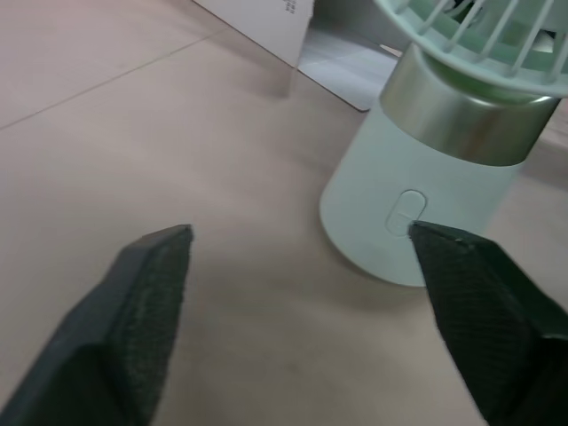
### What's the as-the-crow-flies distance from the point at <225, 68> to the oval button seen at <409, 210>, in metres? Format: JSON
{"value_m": 0.232}

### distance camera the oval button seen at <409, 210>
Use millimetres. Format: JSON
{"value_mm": 156}

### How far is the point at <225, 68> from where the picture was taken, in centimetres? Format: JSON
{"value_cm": 31.5}

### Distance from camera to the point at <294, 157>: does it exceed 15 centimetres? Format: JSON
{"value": true}

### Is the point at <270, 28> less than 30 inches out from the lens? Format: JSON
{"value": true}

